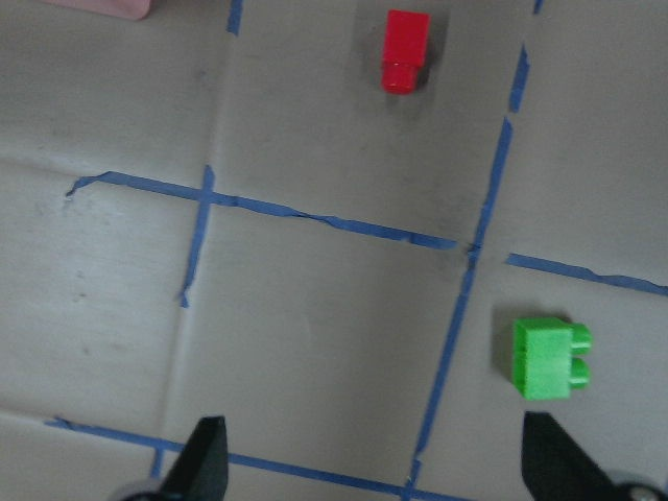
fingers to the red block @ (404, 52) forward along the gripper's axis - 22.8 centimeters
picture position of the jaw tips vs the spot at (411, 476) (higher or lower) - Higher
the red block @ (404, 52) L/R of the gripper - Right
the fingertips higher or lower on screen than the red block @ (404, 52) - Lower
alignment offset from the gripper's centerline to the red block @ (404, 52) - 3.9 centimeters to the right / 18.3 centimeters up
